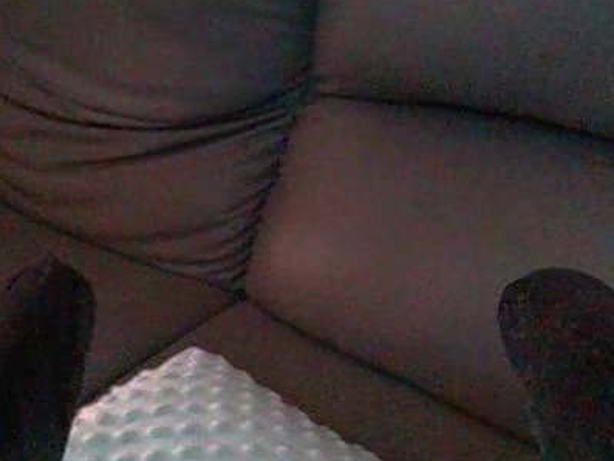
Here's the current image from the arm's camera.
Depth-wise, the point at (75, 138) or the point at (305, 316): which comes first?
=> point at (305, 316)
Tell me how far into the scene the point at (17, 379) sits, measured from the camera. Give it in centimetres.
=> 7.0
please estimate depth for the point at (65, 141)
Give it in centimetres.
=> 79.9
Between the point at (48, 54) and the point at (433, 457), what's closest to the camera?
=> point at (433, 457)
